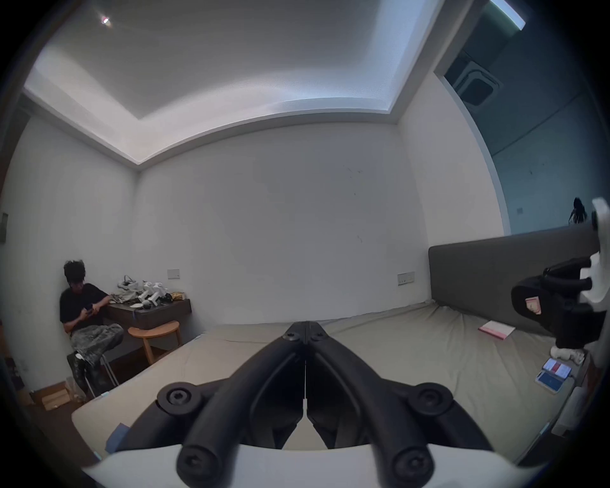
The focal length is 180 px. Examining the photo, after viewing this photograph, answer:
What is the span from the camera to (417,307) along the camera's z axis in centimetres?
127.7

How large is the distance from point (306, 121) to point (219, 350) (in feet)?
6.749

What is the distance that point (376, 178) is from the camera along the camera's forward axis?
4.884 feet

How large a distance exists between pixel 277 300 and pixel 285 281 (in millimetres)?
171

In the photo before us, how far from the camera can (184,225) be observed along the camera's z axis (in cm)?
151.9

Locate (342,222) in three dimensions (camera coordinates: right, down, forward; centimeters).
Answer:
(30.5, -18.2, 146.7)

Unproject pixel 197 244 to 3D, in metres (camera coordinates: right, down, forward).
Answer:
(-1.009, 0.000, 1.497)

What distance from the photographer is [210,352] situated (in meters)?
0.897

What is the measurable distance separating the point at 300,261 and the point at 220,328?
89.2 centimetres

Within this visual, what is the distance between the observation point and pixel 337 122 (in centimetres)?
155.3

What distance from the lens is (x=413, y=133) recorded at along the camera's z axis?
51.47 inches

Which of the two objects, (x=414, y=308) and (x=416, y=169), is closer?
(x=414, y=308)

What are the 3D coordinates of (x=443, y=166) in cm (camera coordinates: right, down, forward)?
(108.2, -61.4, 105.2)

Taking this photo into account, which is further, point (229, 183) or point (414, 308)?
point (229, 183)

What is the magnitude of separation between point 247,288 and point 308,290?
510mm

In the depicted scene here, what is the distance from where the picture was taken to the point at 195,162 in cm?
157.8

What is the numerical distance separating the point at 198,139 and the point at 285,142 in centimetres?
94.6

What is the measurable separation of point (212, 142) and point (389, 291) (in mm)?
2299

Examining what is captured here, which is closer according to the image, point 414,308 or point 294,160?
point 414,308

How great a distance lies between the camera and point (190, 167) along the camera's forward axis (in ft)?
5.171

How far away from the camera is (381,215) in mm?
1460
